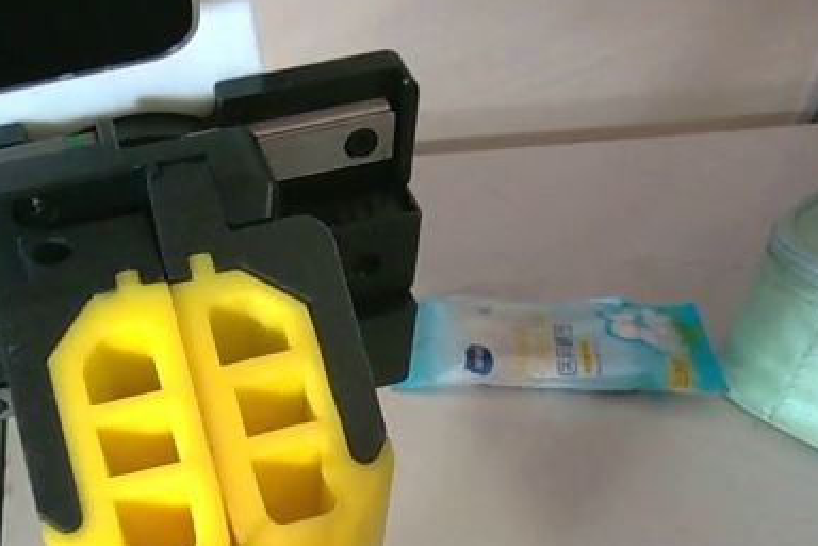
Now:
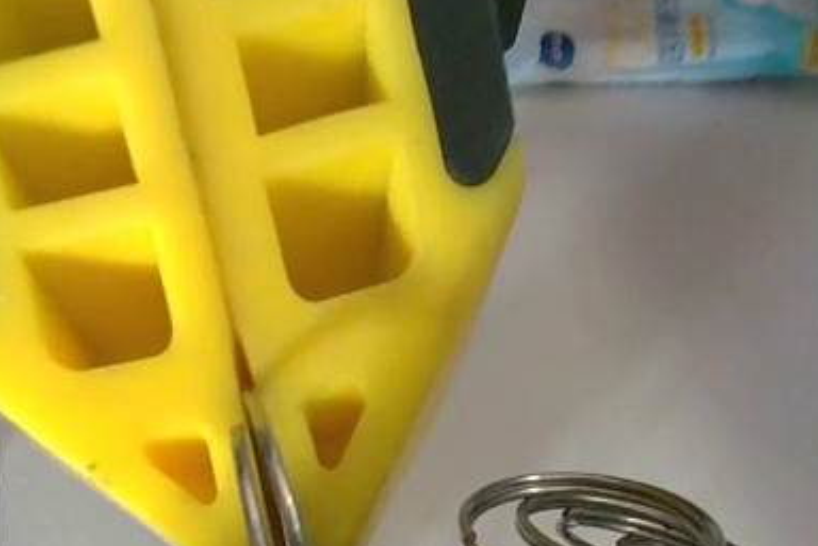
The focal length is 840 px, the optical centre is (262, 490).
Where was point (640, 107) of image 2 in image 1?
[546, 407]
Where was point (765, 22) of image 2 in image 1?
[638, 351]
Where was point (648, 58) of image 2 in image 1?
[550, 371]
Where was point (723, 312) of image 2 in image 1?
out of view
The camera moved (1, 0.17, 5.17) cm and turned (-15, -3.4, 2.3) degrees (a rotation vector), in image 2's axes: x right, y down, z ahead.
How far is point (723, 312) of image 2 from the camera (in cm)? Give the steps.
Match in image 1: out of view, so can't triangulate
Depth ≈ 30.4 cm
